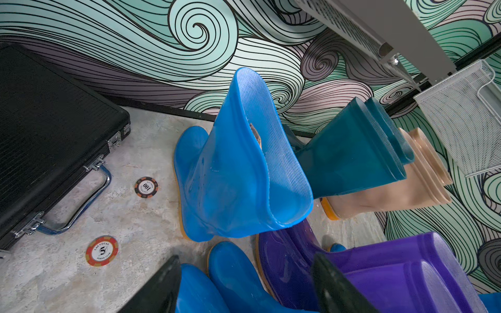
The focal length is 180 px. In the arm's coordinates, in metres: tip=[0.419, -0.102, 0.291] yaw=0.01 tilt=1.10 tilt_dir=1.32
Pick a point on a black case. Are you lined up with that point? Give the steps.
Black case: pixel (49, 136)
Spot straight below the gripper: (174, 274)
Error right in the image ~ -0.218 m
Error up in the image ~ 0.160 m
Image right, in the arm's axes = (cos(yaw), sin(yaw)) = (cos(0.01), sin(0.01)) = (1.000, 0.010)
Image up, in the arm's axes = (-sin(yaw), cos(yaw)) = (-0.010, 1.000)
Move = error right * image right + error up * image up = -0.218 * (1.000, 0.010) + 0.160 * (-0.010, 1.000) = (-0.220, 0.158) m
Target = tip + move = (0.419, -0.102) + (-0.220, 0.158) = (0.199, 0.056) m
Length of the move = sqrt((-0.220)**2 + 0.158**2) = 0.271 m
Lined up (within 0.02 m)? 0.271 >= 0.02, so no
